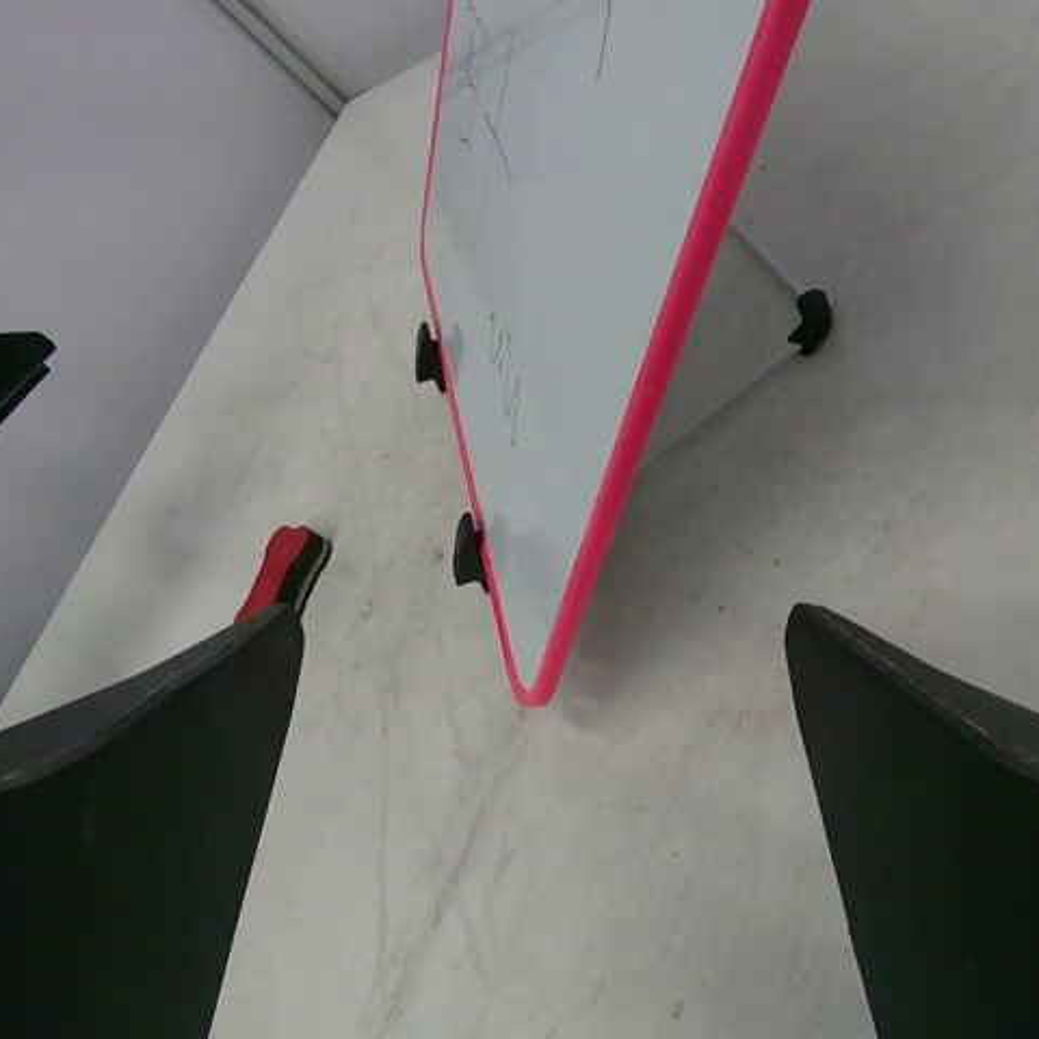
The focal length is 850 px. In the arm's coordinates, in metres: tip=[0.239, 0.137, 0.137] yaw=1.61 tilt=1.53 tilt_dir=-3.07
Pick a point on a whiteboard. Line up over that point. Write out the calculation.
Whiteboard: at (600, 124)
Spot straight below the gripper: (837, 812)
Gap right in the picture ~ 0.023 m (measured parallel to the ground, though from here the point appears left of the landing spot)
Gap up in the picture ~ 0.137 m
Picture right, in the arm's axes = (cos(yaw), sin(yaw)) = (cos(1.61), sin(1.61)) = (-0.039, 0.999)
Picture up, in the arm's axes = (-sin(yaw), cos(yaw)) = (-0.999, -0.039)
Move = gap right * picture right + gap up * picture up = 0.023 * (-0.039, 0.999) + 0.137 * (-0.999, -0.039) = (-0.138, 0.018) m
Target = tip + move = (0.239, 0.137) + (-0.138, 0.018) = (0.101, 0.155) m
Length of the move = sqrt((-0.138)**2 + 0.018**2) = 0.139 m
Lined up already (within 0.02 m)? 0.139 >= 0.02, so no
